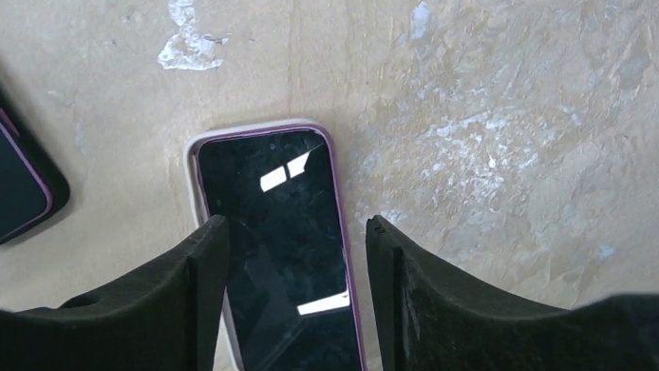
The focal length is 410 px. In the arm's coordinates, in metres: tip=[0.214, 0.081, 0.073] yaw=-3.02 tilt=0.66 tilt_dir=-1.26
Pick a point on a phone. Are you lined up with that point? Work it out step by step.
Phone: at (262, 167)
Spot straight below the gripper: (315, 185)
Offset right in the image: about -0.025 m
Offset up in the image: about 0.008 m
Image right, in the arm's axes = (cos(yaw), sin(yaw)) = (cos(-3.02), sin(-3.02)) = (-0.993, -0.121)
Image up, in the arm's axes = (-sin(yaw), cos(yaw)) = (0.121, -0.993)
Move = offset right * image right + offset up * image up = -0.025 * (-0.993, -0.121) + 0.008 * (0.121, -0.993) = (0.026, -0.005) m
Goal = tip + move = (0.214, 0.081) + (0.026, -0.005) = (0.240, 0.076) m
Distance to move = sqrt(0.026^2 + (-0.005)^2) = 0.026 m
Lined up (within 0.02 m)? 0.026 >= 0.02, so no
